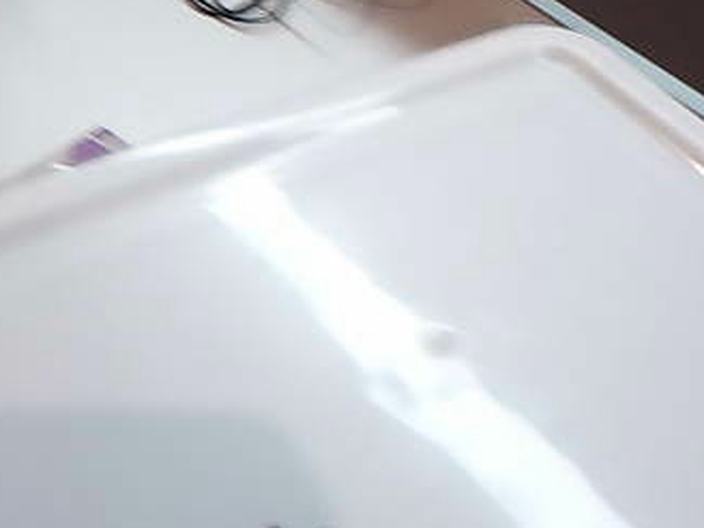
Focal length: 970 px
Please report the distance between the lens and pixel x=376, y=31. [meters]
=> 0.659
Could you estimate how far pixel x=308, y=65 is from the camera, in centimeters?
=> 62.8
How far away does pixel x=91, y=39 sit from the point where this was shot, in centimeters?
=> 62.8
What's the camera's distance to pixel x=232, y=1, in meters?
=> 0.669
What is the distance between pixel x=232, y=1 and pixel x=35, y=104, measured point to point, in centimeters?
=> 16.3
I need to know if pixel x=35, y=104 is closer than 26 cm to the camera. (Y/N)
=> N.
